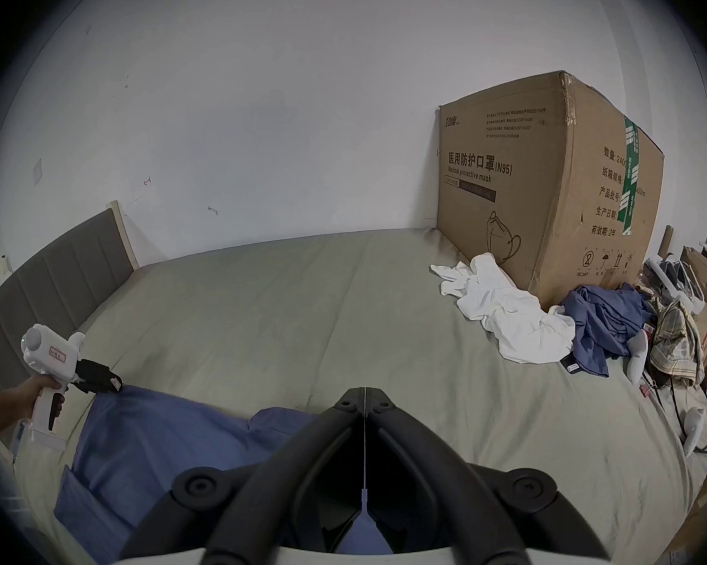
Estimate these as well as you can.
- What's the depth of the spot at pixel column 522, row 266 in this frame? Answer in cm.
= 41.6
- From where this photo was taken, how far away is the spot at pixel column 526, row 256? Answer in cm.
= 40.1
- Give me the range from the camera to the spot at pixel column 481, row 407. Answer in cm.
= 26.0
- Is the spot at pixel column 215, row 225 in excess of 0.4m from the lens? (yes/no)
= Yes
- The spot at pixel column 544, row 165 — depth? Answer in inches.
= 11.9
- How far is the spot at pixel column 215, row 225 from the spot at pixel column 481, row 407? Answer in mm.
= 1084
